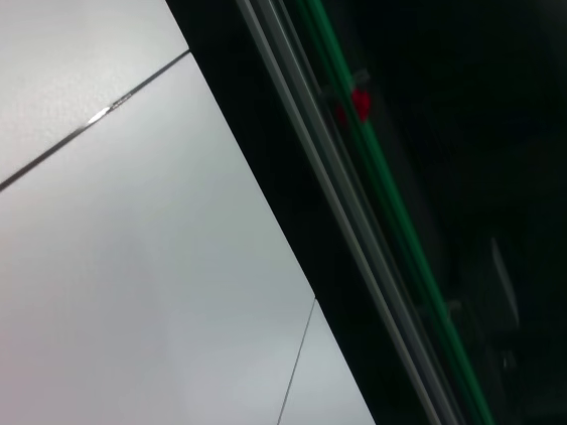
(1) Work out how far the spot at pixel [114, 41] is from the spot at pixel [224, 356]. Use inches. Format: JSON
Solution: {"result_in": 13.6}
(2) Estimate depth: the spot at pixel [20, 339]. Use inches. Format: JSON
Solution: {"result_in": 16.2}
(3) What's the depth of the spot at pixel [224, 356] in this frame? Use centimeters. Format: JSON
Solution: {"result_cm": 63.7}
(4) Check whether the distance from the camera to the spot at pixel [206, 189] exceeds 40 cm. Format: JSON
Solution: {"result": true}
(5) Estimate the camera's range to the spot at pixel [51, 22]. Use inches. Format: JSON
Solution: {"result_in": 21.8}
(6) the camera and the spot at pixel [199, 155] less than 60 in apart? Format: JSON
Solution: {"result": true}
